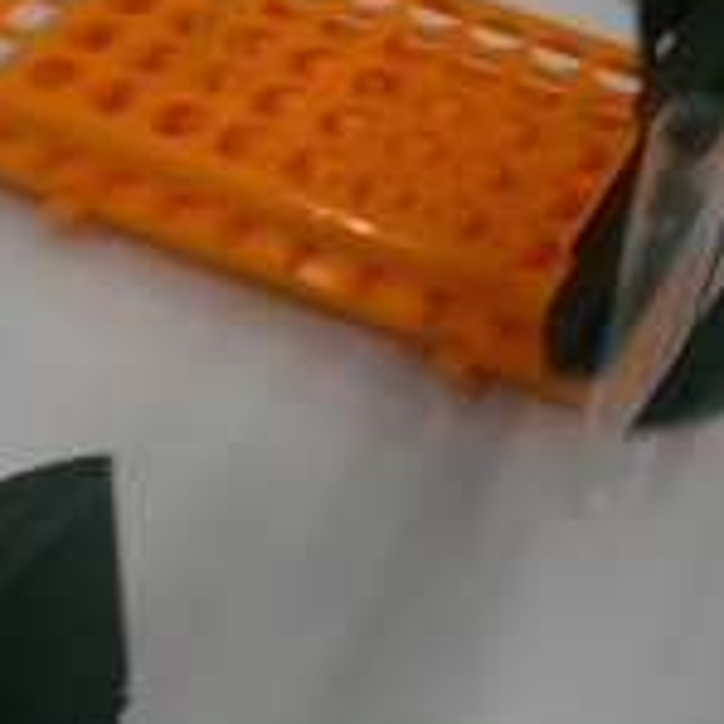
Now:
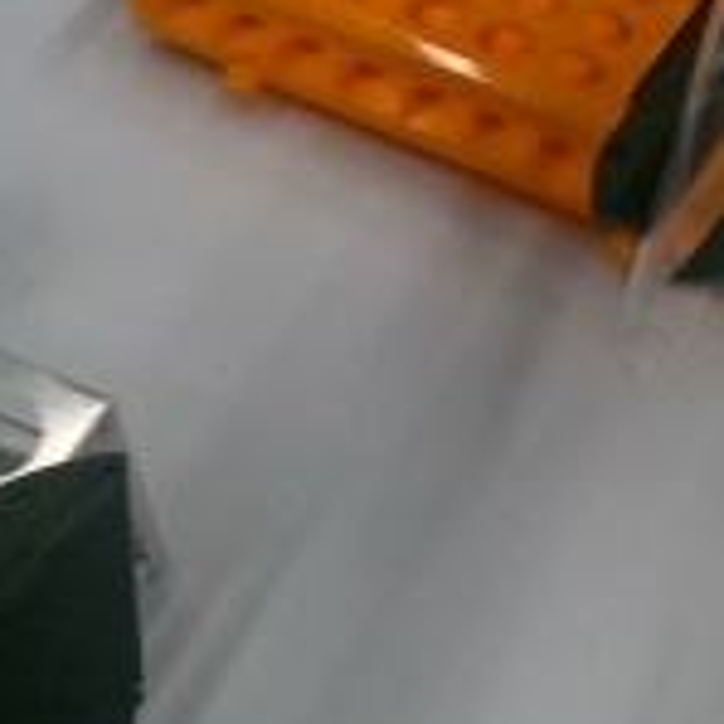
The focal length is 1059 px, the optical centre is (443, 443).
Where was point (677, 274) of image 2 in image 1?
moved
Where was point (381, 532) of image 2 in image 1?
[191, 679]
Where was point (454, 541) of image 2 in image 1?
[267, 685]
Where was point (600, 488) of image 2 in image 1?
[420, 619]
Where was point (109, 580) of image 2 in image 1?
on the gripper
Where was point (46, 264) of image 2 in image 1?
out of view
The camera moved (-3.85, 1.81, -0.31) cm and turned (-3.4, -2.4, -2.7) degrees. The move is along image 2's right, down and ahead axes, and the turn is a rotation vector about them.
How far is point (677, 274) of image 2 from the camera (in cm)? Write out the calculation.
Match in image 1: it moved, so can't triangulate
Depth by eye: about 18.0 cm
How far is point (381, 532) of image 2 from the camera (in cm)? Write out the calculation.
Match in image 1: (191, 679)
Lens distortion: small
Without the rotation = (191, 679) rotated by (3.4, 2.4, 2.7) degrees = (231, 601)
Parallax in x = 231 - 381 = -150 px
Pixels from centre = 231 - 443 = -212 px
Depth = (focal length * move right - pixels from centre * move ahead) / parallax = (1059 * (-3.85) - (-212) * (-0.31)) / (-150) = (-4077.15 - 65.72) / (-150) = -4142.87 / (-150) = 27.6 cm
